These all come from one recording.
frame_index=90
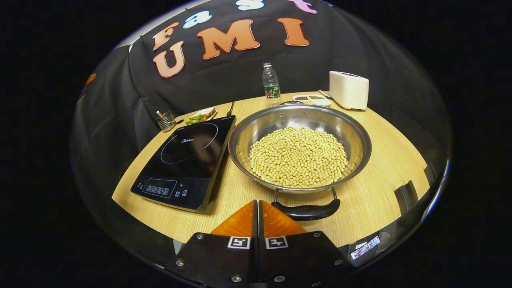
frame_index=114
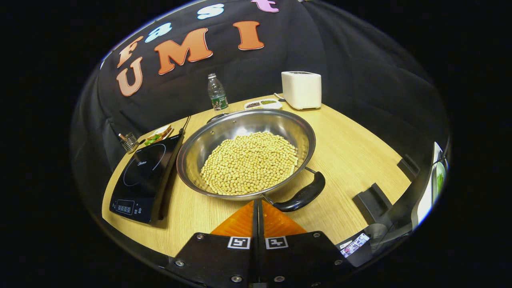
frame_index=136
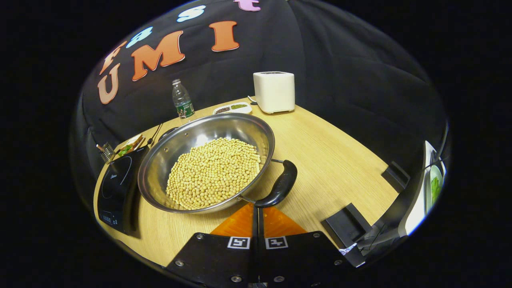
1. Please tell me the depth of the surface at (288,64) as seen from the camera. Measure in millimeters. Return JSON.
{"answer_mm": 670}
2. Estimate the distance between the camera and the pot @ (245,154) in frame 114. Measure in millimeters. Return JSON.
{"answer_mm": 278}
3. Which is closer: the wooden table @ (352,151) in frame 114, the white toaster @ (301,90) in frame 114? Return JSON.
{"answer": "wooden table"}
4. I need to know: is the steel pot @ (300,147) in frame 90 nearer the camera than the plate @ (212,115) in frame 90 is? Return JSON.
{"answer": true}
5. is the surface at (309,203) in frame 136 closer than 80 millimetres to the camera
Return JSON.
{"answer": false}
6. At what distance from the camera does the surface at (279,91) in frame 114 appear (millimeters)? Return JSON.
{"answer_mm": 780}
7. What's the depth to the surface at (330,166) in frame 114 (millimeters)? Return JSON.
{"answer_mm": 227}
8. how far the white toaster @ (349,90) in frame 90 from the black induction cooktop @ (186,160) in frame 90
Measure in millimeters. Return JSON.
{"answer_mm": 589}
